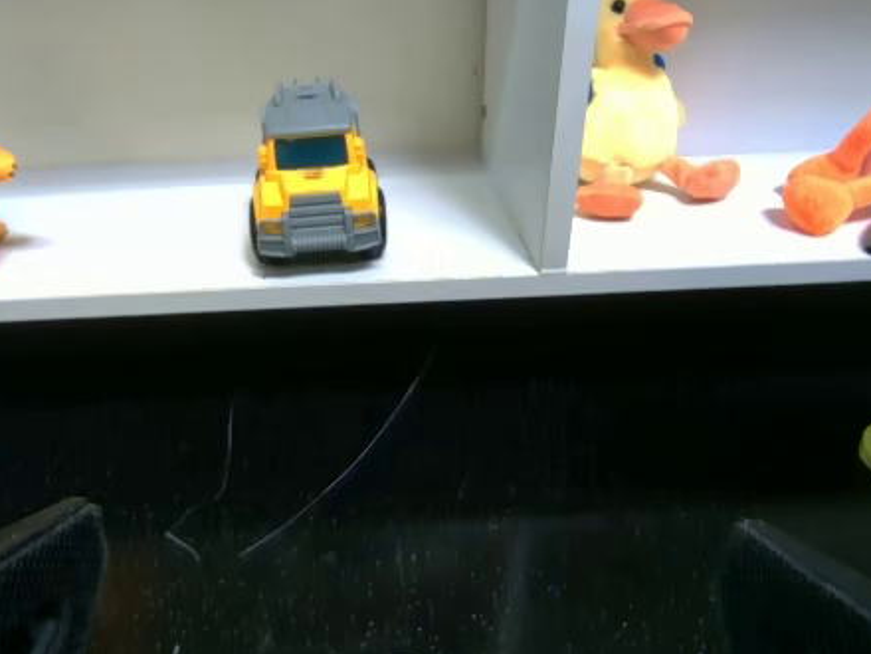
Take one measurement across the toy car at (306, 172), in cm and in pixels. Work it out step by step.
True size ≈ 5.2 cm
Endpoints: (258, 175), (375, 168)
Size in the image = √((375 − 258)² + (175 − 168)²) = 117 px
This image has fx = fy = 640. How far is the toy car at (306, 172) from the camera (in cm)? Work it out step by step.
Depth = focal length × true size / size in the image = 640 × 5.2 / 117 = 28.4 cm
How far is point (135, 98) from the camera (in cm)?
42.7
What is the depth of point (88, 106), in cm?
42.9
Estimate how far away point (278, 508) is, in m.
0.31
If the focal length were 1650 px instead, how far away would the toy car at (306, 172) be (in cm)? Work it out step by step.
Depth = focal length × true size / size in the image = 1650 × 5.2 / 117 = 73.3 cm
